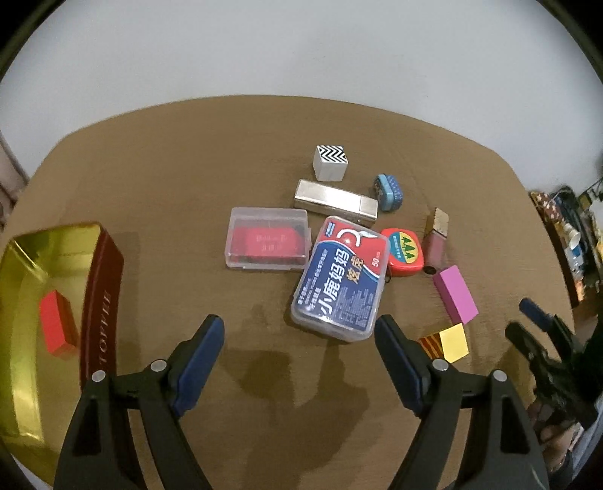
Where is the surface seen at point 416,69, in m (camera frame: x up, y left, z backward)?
(0.329, -0.208, -0.277)

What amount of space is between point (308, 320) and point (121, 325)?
0.16 meters

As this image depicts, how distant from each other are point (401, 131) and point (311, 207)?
264 mm

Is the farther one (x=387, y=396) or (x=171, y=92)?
(x=171, y=92)

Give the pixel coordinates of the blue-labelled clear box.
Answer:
(341, 281)

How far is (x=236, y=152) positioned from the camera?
0.26 metres

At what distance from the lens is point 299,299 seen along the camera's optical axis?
0.15 m

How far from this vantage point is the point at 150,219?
20.3cm

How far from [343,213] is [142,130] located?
0.34m

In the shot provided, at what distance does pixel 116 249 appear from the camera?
16.1 cm

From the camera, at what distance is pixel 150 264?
182 millimetres

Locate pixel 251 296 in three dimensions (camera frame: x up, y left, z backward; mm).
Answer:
(-35, 39, -183)

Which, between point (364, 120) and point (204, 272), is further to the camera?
point (364, 120)

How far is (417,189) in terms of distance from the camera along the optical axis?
27.0cm

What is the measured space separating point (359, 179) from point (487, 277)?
0.21m

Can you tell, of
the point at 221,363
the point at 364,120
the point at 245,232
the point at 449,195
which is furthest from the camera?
the point at 364,120

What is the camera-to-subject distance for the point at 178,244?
19.5 centimetres

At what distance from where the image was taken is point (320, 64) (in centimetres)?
28.3
